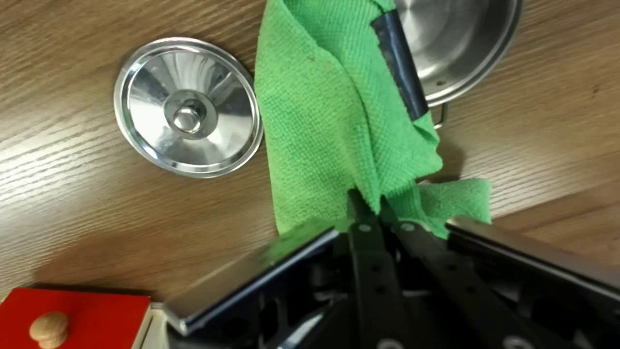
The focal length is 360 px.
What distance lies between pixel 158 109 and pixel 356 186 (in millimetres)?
153

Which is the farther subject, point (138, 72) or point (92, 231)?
point (92, 231)

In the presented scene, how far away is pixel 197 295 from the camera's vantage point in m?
0.092

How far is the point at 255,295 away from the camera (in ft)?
0.317

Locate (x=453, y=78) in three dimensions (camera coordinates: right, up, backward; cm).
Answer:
(9.0, 6.2, -22.5)

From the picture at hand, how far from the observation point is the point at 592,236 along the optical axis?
298mm

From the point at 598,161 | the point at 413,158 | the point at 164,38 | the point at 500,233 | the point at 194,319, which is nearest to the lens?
the point at 194,319

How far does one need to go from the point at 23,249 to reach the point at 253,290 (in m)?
0.307

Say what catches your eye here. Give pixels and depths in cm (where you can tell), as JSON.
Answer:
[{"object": "black strip", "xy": [399, 63], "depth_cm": 15.7}, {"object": "pot", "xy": [459, 44], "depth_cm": 21.6}, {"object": "cloth", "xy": [315, 131]}]

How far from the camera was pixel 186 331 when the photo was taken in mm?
82

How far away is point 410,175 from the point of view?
15.9 cm

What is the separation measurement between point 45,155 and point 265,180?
6.16 inches

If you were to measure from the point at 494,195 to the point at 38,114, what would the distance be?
331 mm

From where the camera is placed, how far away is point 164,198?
27.6cm

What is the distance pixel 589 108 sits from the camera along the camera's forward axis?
0.238 m

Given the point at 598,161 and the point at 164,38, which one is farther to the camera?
the point at 598,161

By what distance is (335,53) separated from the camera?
150mm

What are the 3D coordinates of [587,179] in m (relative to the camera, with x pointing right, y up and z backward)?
(0.209, -0.003, -0.268)
